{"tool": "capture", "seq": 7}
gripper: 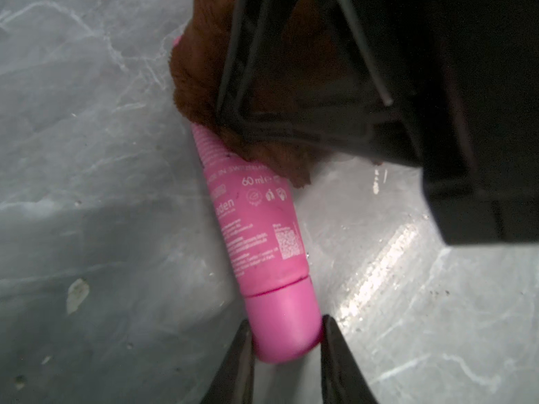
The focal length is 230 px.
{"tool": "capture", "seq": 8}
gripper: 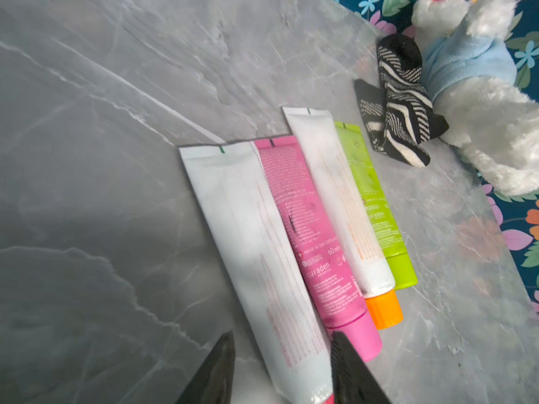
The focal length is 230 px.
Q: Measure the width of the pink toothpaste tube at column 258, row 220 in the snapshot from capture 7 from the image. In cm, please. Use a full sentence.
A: A grasp on the pink toothpaste tube at column 258, row 220 in the snapshot from capture 7 requires a jaw opening of about 3.2 centimeters.
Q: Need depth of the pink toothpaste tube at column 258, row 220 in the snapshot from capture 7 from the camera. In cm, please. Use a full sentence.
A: The camera is separated from the pink toothpaste tube at column 258, row 220 in the snapshot from capture 7 by 9.3 centimeters.
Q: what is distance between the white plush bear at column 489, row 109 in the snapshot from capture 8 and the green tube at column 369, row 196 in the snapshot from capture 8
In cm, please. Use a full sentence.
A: The estimated distance from the green tube at column 369, row 196 in the snapshot from capture 8 to the white plush bear at column 489, row 109 in the snapshot from capture 8 is 21.9 centimeters.
